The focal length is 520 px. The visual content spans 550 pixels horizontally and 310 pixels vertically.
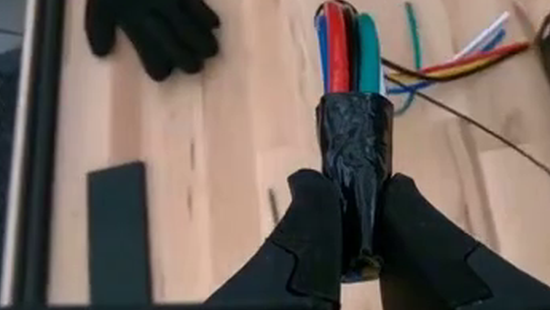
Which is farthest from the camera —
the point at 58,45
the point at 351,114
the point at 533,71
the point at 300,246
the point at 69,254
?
the point at 58,45

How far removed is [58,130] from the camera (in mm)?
487

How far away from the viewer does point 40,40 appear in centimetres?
50.7

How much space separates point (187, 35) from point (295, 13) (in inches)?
3.91

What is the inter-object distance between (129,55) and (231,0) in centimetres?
10.9

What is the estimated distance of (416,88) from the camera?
41.7 centimetres

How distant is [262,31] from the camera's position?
1.530ft

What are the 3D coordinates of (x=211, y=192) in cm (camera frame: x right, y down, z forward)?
(-5.2, 3.0, 43.6)

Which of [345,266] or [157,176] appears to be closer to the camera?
[345,266]

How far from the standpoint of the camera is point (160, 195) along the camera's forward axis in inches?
17.52

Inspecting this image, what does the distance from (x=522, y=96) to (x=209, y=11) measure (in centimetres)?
27.9

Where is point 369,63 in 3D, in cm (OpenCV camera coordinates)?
(2.2, -2.1, 11.7)

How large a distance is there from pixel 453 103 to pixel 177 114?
237mm

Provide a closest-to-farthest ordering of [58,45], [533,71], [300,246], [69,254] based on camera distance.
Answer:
[300,246] < [533,71] < [69,254] < [58,45]

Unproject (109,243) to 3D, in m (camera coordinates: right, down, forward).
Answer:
(-0.134, 0.071, 0.438)

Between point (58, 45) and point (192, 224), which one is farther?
point (58, 45)

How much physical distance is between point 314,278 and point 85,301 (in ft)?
1.355

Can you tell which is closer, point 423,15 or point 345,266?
point 345,266

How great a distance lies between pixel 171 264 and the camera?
1.400 feet

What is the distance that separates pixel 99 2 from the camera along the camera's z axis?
0.499 meters

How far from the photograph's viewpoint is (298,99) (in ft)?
1.442

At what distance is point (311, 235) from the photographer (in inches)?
3.06
